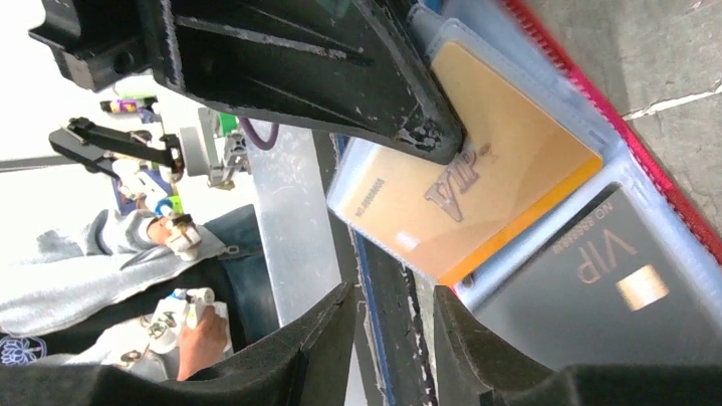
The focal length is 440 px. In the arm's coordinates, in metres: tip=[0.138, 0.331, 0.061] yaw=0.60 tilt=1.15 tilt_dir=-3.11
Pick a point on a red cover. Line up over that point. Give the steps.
Red cover: pixel (712, 241)
Spot straight below the gripper: (470, 275)
Error right in the image ≈ 0.070 m
Error up in the image ≈ 0.033 m
Image right, in the arm's axes = (cos(yaw), sin(yaw)) = (cos(0.60), sin(0.60)) = (0.825, 0.565)
Image up, in the arm's axes = (-sin(yaw), cos(yaw)) = (-0.565, 0.825)
Move = error right · image right + error up · image up = 0.070 · (0.825, 0.565) + 0.033 · (-0.565, 0.825) = (0.039, 0.067) m
Target = tip + move = (0.138, 0.331) + (0.039, 0.067) = (0.177, 0.398) m
Length of the move = √(0.039² + 0.067²) = 0.078 m
Lined up to begin with (within 0.02 m)? 0.078 ≥ 0.02, so no
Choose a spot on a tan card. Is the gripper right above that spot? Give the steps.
Tan card: pixel (443, 213)
Spot straight below the gripper: (470, 275)
Error right in the image ≈ -0.001 m
Error up in the image ≈ 0.025 m
Image right, in the arm's axes = (cos(yaw), sin(yaw)) = (cos(0.60), sin(0.60)) = (0.825, 0.565)
Image up, in the arm's axes = (-sin(yaw), cos(yaw)) = (-0.565, 0.825)
Move = error right · image right + error up · image up = -0.001 · (0.825, 0.565) + 0.025 · (-0.565, 0.825) = (-0.015, 0.020) m
Target = tip + move = (0.138, 0.331) + (-0.015, 0.020) = (0.123, 0.351) m
Length of the move = √((-0.015)² + 0.020²) = 0.025 m
Lined up (within 0.02 m)? 0.025 ≥ 0.02, so no
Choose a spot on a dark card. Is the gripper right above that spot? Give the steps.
Dark card: pixel (624, 314)
Spot straight below the gripper: (470, 275)
Error right in the image ≈ 0.057 m
Error up in the image ≈ 0.009 m (measured parallel to the ground, though from here the point appears below the landing spot)
Image right, in the arm's axes = (cos(yaw), sin(yaw)) = (cos(0.60), sin(0.60)) = (0.825, 0.565)
Image up, in the arm's axes = (-sin(yaw), cos(yaw)) = (-0.565, 0.825)
Move = error right · image right + error up · image up = 0.057 · (0.825, 0.565) + 0.009 · (-0.565, 0.825) = (0.042, 0.040) m
Target = tip + move = (0.138, 0.331) + (0.042, 0.040) = (0.180, 0.371) m
Length of the move = √(0.042² + 0.040²) = 0.058 m
Lined up (within 0.02 m)? 0.058 ≥ 0.02, so no
